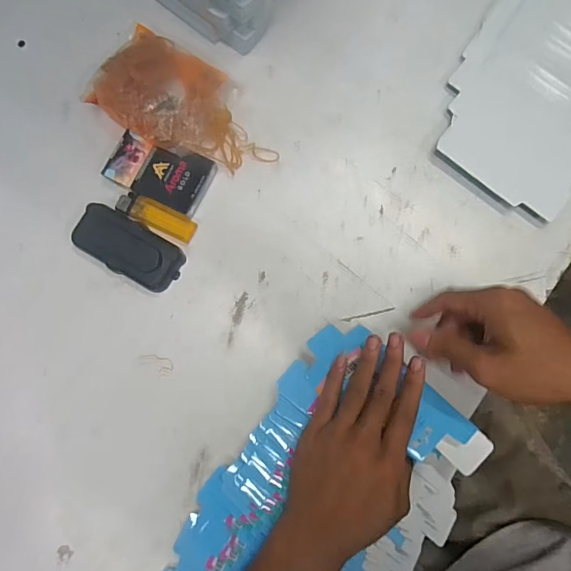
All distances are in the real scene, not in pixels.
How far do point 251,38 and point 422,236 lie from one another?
0.265 meters

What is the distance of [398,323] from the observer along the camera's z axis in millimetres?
400

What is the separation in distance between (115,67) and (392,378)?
1.266 feet

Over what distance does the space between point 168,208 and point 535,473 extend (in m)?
0.440

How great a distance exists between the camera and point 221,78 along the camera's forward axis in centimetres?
42.4

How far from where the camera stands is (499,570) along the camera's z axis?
1.233 ft

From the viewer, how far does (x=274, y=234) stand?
0.414 metres

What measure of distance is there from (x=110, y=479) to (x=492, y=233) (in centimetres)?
43.5

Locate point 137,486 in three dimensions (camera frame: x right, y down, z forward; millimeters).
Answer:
(-138, 188, 391)

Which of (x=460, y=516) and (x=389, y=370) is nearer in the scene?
(x=389, y=370)

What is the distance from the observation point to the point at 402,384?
0.347m

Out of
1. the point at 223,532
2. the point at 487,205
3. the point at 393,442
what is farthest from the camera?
the point at 487,205

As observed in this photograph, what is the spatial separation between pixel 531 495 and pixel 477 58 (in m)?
0.432

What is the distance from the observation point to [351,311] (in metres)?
0.405

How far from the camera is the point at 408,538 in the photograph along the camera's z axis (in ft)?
1.182

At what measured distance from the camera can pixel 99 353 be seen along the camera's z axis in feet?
1.329

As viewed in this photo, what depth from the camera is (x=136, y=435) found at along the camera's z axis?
0.397 m

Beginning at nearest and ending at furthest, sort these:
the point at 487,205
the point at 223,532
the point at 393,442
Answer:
the point at 393,442
the point at 223,532
the point at 487,205

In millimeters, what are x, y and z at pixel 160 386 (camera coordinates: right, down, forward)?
(-121, 97, 400)

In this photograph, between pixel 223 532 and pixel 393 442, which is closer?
pixel 393 442

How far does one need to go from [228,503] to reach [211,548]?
41 millimetres

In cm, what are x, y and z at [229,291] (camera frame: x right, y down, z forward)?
(-5.5, 0.5, 40.8)

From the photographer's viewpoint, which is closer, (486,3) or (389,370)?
(389,370)
